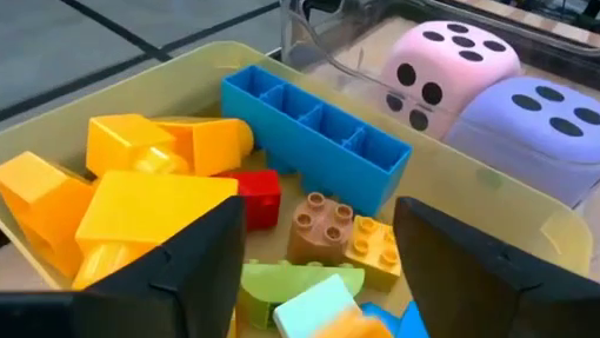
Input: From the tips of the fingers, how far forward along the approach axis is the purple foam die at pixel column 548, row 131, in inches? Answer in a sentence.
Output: The along-axis distance from the fingertips to the purple foam die at pixel column 548, row 131 works out to 4.0 in.
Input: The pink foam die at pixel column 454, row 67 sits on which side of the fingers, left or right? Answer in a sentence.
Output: Relative to my fingers, the pink foam die at pixel column 454, row 67 is on my right.
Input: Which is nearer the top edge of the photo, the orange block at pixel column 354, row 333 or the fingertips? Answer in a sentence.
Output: The fingertips are nearer the top of the photo than the orange block at pixel column 354, row 333.
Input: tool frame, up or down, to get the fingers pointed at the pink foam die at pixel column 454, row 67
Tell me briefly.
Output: Go up.
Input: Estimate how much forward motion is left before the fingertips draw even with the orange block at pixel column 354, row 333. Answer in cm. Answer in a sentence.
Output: The forward distance from the fingertips along the approach axis to the orange block at pixel column 354, row 333 is 2.2 cm.
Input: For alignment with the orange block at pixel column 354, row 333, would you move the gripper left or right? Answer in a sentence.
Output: The orange block at pixel column 354, row 333 is positioned to the gripper's right.
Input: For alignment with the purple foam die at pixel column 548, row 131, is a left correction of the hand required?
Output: no
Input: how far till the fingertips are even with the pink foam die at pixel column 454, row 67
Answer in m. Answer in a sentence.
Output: The remaining forward travel before the fingers are even with the pink foam die at pixel column 454, row 67 is 0.161 m.
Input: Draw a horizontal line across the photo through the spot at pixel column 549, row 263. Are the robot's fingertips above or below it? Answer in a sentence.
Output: The robot's fingertips appear above the spot at pixel column 549, row 263 in the photo.
